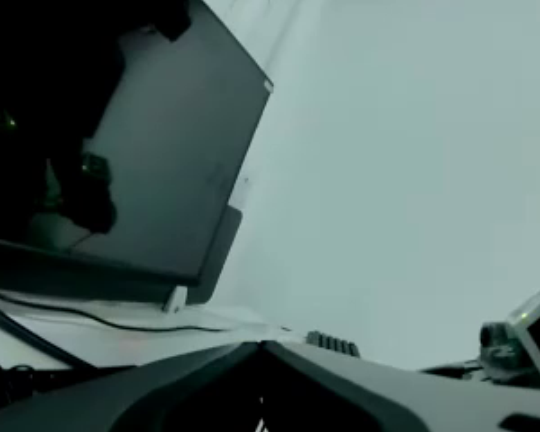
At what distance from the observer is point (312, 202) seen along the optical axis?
0.87 meters

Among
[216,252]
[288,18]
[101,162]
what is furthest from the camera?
[288,18]

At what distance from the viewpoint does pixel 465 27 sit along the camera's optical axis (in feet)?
2.50

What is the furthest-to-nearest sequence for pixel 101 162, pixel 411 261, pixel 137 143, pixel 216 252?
pixel 411 261 > pixel 216 252 > pixel 137 143 > pixel 101 162

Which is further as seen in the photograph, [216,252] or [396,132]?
[396,132]

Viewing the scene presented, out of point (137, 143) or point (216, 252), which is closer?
point (137, 143)

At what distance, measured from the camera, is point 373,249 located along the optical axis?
0.75 metres

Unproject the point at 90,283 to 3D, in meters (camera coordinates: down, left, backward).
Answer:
(0.108, 0.286, -0.379)

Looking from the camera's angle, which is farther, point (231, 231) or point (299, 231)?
point (299, 231)

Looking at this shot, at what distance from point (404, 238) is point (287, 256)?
1.178ft

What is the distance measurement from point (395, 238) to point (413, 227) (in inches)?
2.33

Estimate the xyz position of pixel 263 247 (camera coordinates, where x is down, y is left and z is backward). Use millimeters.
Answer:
(106, 21, -909)

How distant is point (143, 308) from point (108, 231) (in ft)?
0.84

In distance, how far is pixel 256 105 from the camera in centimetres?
42.8

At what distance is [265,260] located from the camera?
0.89 m

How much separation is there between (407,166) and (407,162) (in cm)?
1.2

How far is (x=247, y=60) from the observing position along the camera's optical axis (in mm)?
388

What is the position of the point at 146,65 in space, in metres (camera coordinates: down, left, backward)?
(-0.171, 0.138, -0.268)

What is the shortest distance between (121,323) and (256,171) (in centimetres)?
48.5

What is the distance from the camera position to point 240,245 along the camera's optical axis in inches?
34.83

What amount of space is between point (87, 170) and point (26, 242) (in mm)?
95

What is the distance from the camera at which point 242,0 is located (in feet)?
1.84

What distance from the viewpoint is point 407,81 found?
32.36 inches
